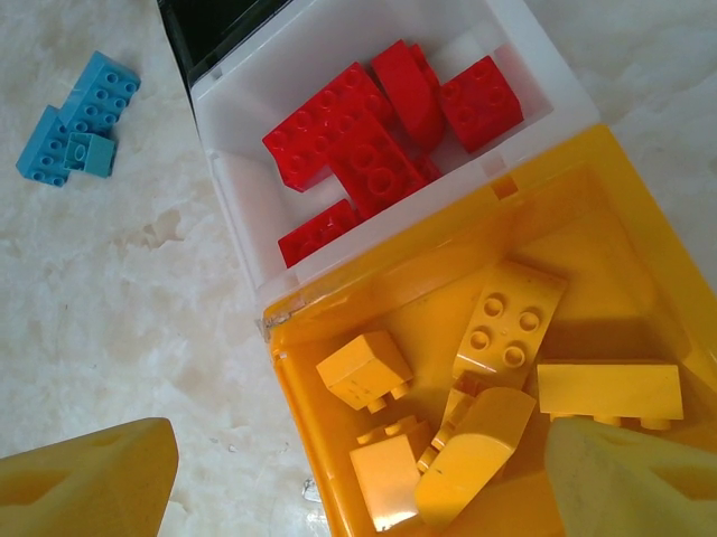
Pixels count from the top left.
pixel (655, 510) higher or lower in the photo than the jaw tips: lower
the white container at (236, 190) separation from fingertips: 0.189 m
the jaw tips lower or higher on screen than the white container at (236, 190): lower
